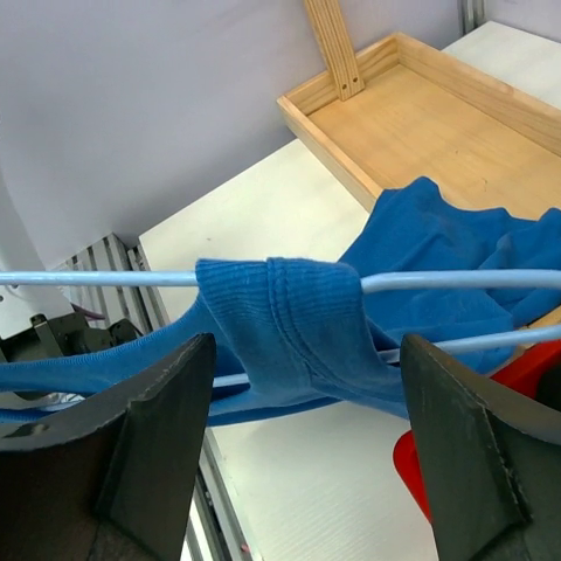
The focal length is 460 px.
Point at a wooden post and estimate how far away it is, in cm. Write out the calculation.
Position in the image: (326, 20)
Opposite edges: (321, 51), (351, 42)
Span in the image = sqrt((351 - 321)^2 + (51 - 42)^2) = 31 px
Physical span ≈ 4.9 cm
Depth = focal length * physical span / span in the image = 460 * 4.9 / 31 = 72.7 cm
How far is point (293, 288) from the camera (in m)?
0.125
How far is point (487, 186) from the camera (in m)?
0.554
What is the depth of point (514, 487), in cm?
6.8
